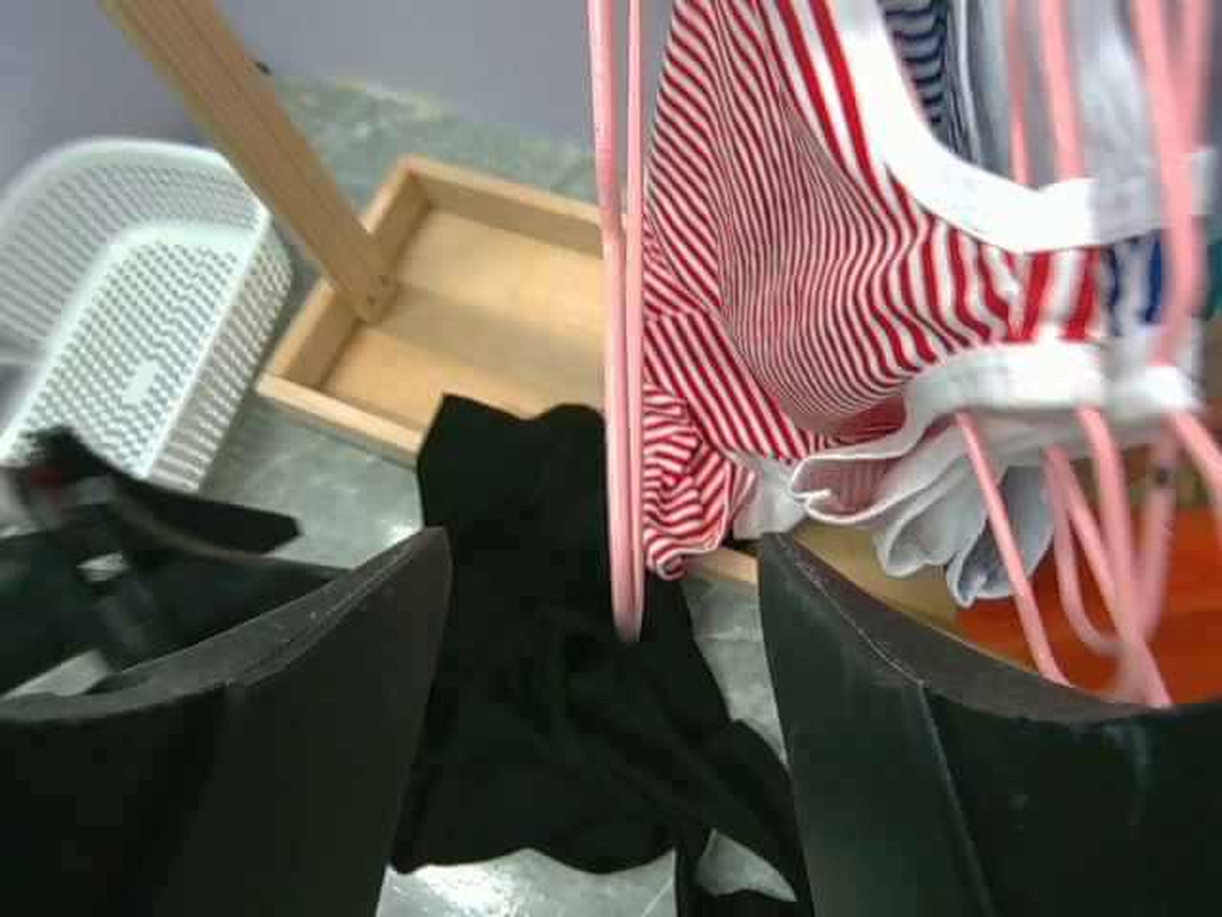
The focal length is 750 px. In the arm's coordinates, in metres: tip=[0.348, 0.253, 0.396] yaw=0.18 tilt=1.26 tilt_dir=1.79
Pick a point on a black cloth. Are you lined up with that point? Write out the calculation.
Black cloth: at (579, 746)
Where the gripper would land, going straight down: (684, 695)
Error right in the image ≈ -0.061 m
Error up in the image ≈ -0.033 m
Image right, in the arm's axes = (cos(yaw), sin(yaw)) = (cos(0.18), sin(0.18)) = (0.984, 0.179)
Image up, in the arm's axes = (-sin(yaw), cos(yaw)) = (-0.179, 0.984)
Move = error right × image right + error up × image up = -0.061 × (0.984, 0.179) + (-0.033) × (-0.179, 0.984) = (-0.054, -0.043) m
Target = tip + move = (0.348, 0.253) + (-0.054, -0.043) = (0.294, 0.210) m
Distance to move = √((-0.054)² + (-0.043)²) = 0.069 m
Lined up (within 0.02 m)? 0.069 ≥ 0.02, so no
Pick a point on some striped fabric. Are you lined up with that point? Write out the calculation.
Striped fabric: at (808, 291)
Where the gripper would land, going straight down: (684, 695)
Error right in the image ≈ 0.059 m
Error up in the image ≈ 0.115 m
Image right, in the arm's axes = (cos(yaw), sin(yaw)) = (cos(0.18), sin(0.18)) = (0.984, 0.179)
Image up, in the arm's axes = (-sin(yaw), cos(yaw)) = (-0.179, 0.984)
Move = error right × image right + error up × image up = 0.059 × (0.984, 0.179) + 0.115 × (-0.179, 0.984) = (0.037, 0.124) m
Target = tip + move = (0.348, 0.253) + (0.037, 0.124) = (0.385, 0.377) m
Distance to move = √(0.037² + 0.124²) = 0.129 m
Lined up (within 0.02 m)? 0.129 ≥ 0.02, so no
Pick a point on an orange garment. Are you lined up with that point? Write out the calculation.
Orange garment: at (1186, 644)
Where the gripper would land, going straight down: (684, 695)
Error right in the image ≈ 0.191 m
Error up in the image ≈ 0.000 m
Image right, in the arm's axes = (cos(yaw), sin(yaw)) = (cos(0.18), sin(0.18)) = (0.984, 0.179)
Image up, in the arm's axes = (-sin(yaw), cos(yaw)) = (-0.179, 0.984)
Move = error right × image right + error up × image up = 0.191 × (0.984, 0.179) + 0.000 × (-0.179, 0.984) = (0.188, 0.034) m
Target = tip + move = (0.348, 0.253) + (0.188, 0.034) = (0.536, 0.287) m
Distance to move = √(0.188² + 0.034²) = 0.191 m
Lined up (within 0.02 m)? 0.191 ≥ 0.02, so no
